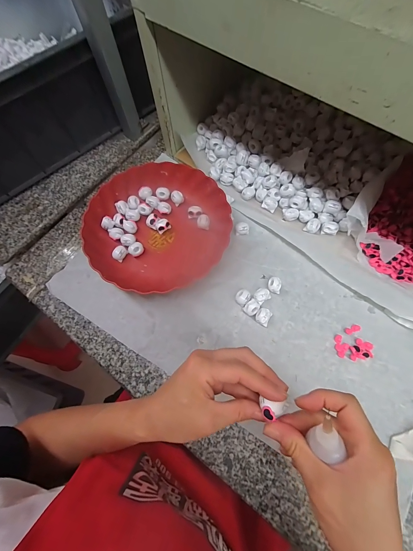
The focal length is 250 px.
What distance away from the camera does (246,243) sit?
436 millimetres

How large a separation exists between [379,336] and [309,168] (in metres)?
0.30

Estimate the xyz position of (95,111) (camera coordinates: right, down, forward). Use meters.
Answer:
(-0.218, -0.324, 0.492)

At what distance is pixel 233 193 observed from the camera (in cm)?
46.8

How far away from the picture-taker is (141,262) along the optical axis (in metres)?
0.44

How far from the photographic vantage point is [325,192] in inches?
16.59

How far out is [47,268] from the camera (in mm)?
445

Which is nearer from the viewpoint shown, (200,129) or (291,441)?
(291,441)

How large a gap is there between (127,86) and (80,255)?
31.7cm

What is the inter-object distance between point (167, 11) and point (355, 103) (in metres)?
0.23

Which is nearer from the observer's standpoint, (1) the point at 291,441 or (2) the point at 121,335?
(1) the point at 291,441

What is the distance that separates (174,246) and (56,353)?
85.9 centimetres

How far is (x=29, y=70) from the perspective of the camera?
0.37 m

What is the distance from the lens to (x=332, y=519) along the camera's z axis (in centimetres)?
17.0

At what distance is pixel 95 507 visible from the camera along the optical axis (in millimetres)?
187

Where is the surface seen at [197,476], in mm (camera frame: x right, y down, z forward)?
(-12, 265, 328)

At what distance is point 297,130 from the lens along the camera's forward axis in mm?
470

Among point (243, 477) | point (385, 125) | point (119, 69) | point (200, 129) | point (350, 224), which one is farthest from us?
point (200, 129)

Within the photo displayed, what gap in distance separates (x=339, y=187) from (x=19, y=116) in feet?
1.74

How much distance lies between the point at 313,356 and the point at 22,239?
0.54 meters

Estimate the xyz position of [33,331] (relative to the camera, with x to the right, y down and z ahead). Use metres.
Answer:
(-0.621, 0.199, 0.894)

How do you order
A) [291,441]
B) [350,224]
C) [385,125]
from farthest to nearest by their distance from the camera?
[350,224] > [385,125] > [291,441]
